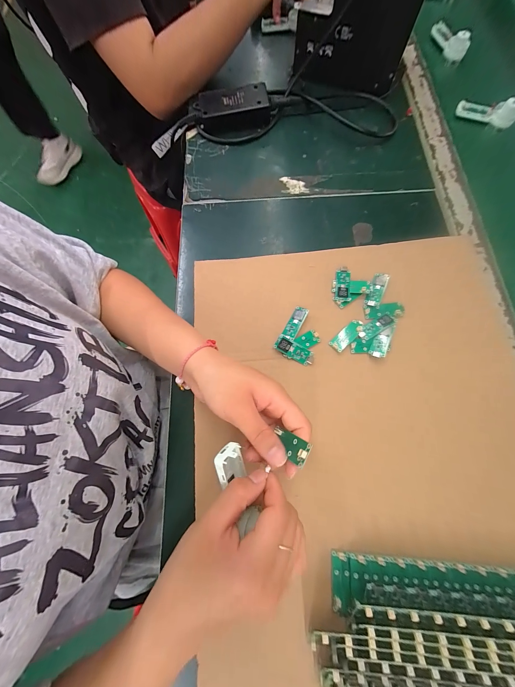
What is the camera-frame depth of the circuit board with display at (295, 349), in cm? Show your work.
Edges: (276, 341), (311, 362)
Real size parallel to the image plane ≈ 5.2 cm
Size in the image = √((311 − 276)² + (362 − 341)²) = 41 px
Focal length ≈ 240 px
Distance from the camera = focal length × real size ÷ size in the image = 240 × 5.2 ÷ 41 = 30.4 cm
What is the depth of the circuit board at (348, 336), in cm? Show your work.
Edges: (333, 349), (361, 321)
Real size parallel to the image plane ≈ 5.0 cm
Size in the image = √((361 − 333)² + (349 − 321)²) = 40 px
Distance from the camera = focal length × real size ÷ size in the image = 240 × 5.0 ÷ 40 = 30.0 cm
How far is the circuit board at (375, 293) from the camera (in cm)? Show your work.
Edges: (382, 273), (370, 308)
Real size parallel to the image plane ≈ 5.0 cm
Size in the image = √((382 − 370)² + (308 − 273)²) = 37 px
Distance from the camera = focal length × real size ÷ size in the image = 240 × 5.0 ÷ 37 = 32.4 cm
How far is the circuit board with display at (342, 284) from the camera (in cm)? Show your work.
Edges: (342, 267), (341, 302)
Real size parallel to the image plane ≈ 4.7 cm
Size in the image = √((342 − 341)² + (302 − 267)²) = 35 px
Distance from the camera = focal length × real size ÷ size in the image = 240 × 4.7 ÷ 35 = 32.2 cm
